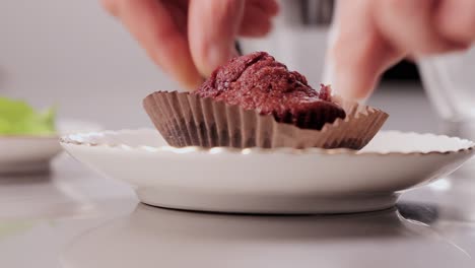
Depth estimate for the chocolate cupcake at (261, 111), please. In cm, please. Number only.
42.6

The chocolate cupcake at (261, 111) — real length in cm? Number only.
7.9

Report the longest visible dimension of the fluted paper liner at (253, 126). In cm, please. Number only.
7.3

